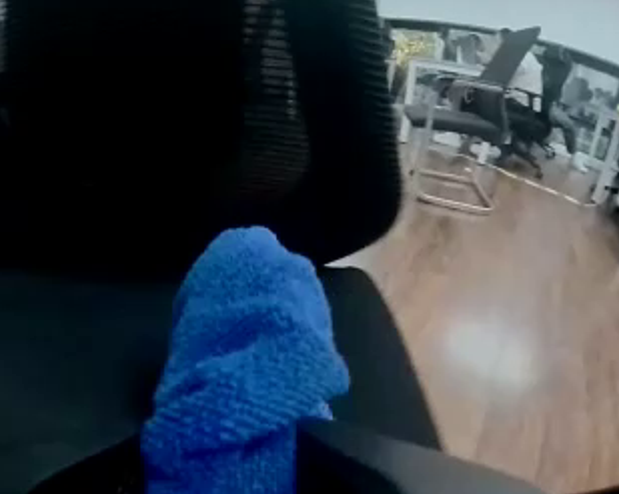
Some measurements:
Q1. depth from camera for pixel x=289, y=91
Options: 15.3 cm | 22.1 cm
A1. 15.3 cm

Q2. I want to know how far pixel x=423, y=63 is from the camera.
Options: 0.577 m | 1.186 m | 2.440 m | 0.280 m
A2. 2.440 m

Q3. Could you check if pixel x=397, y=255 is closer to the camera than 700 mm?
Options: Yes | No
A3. No

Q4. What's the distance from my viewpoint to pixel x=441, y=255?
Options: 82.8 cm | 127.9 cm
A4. 127.9 cm

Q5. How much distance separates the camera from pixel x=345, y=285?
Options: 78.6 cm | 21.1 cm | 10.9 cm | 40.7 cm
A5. 21.1 cm

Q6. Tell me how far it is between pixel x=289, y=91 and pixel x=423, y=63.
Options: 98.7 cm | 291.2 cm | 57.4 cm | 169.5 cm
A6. 291.2 cm

